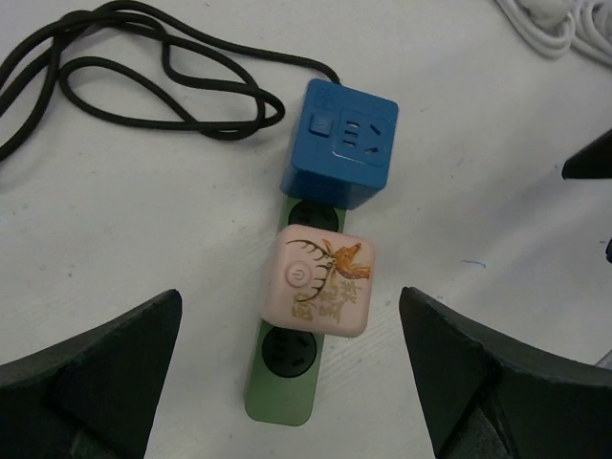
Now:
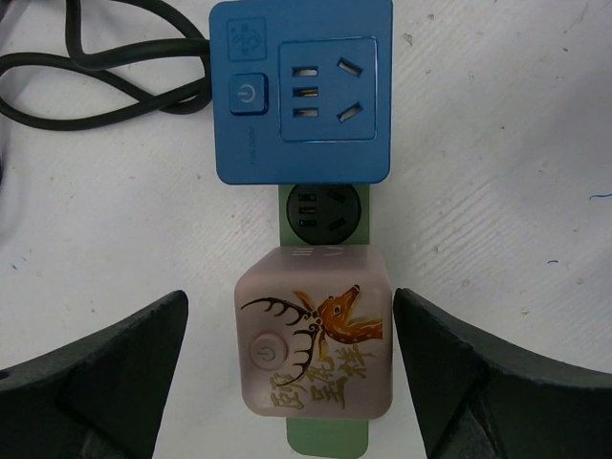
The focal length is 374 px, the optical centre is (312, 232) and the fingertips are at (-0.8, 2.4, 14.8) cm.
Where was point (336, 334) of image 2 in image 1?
[342, 271]
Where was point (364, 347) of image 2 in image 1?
[358, 283]
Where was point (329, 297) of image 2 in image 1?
[342, 247]
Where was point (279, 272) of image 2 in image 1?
[312, 228]
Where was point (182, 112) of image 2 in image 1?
[218, 138]
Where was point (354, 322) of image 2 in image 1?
[354, 265]
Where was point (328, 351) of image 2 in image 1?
[336, 281]
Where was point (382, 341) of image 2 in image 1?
[368, 281]
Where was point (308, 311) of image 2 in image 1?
[328, 253]
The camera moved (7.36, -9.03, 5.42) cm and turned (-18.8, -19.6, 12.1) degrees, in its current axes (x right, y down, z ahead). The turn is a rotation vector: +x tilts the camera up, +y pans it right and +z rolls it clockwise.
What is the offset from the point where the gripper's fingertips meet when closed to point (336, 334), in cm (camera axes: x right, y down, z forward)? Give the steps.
In image 1: (342, 271)
Lens distortion: small
With the camera's turn undone = (342, 271) rotated by (18.8, 19.6, -12.1) degrees = (477, 121)
Shift in y = 121 - 334 = -213 px
Pixels from centre = 121 - 232 = -111 px
Depth = (focal length * move down - pixels from centre * move ahead) / shift = (374 * (-9.03) - (-111) * 5.42) / (-213) = (-3377.22 - (-601.62)) / (-213) = -2775.6 / (-213) = 13.0 cm
Right of the camera = (x - centre x) * depth / focal length = (336 - 312) * 13.0 / 374 = 0.8 cm
Down from the camera = (y - centre y) * depth / focal length = (334 - 232) * 13.0 / 374 = 3.5 cm
From the fingertips = (right, down, depth) - fingertips = (0.8, 3.5, 13.0) - (-0.8, 2.4, 14.8) = (1.6, 1.1, -1.8) cm
Would closing now pinch that exact spot? yes
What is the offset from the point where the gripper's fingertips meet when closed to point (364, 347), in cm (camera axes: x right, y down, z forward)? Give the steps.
In image 1: (358, 283)
Lens distortion: small
With the camera's turn undone = (358, 283) rotated by (18.8, 19.6, -12.1) degrees = (499, 130)
Shift in y = 130 - 347 = -217 px
Pixels from centre = 130 - 232 = -102 px
Depth = (focal length * move down - pixels from centre * move ahead) / shift = (374 * (-9.03) - (-102) * 5.42) / (-217) = (-3377.22 - (-552.84)) / (-217) = -2824.38 / (-217) = 13.0 cm
Right of the camera = (x - centre x) * depth / focal length = (364 - 312) * 13.0 / 374 = 1.8 cm
Down from the camera = (y - centre y) * depth / focal length = (347 - 232) * 13.0 / 374 = 4.0 cm
From the fingertips = (right, down, depth) - fingertips = (1.8, 4.0, 13.0) - (-0.8, 2.4, 14.8) = (2.6, 1.6, -1.8) cm
Would closing now pinch that exact spot? maybe
